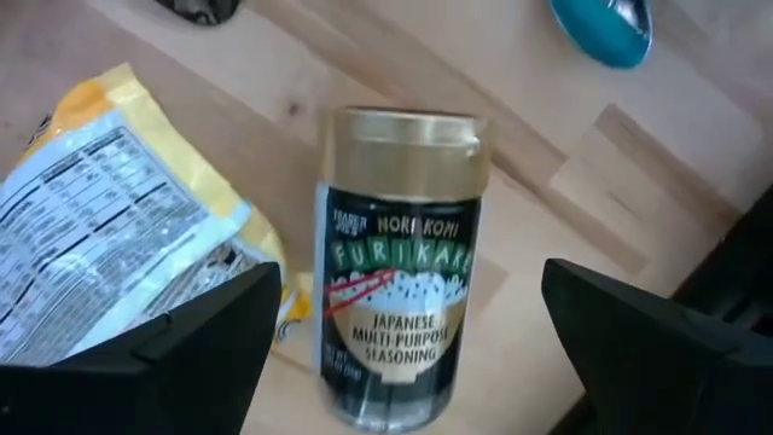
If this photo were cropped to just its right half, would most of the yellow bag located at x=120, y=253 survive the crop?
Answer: No.
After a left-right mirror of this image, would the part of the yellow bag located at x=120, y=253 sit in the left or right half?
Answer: Right.
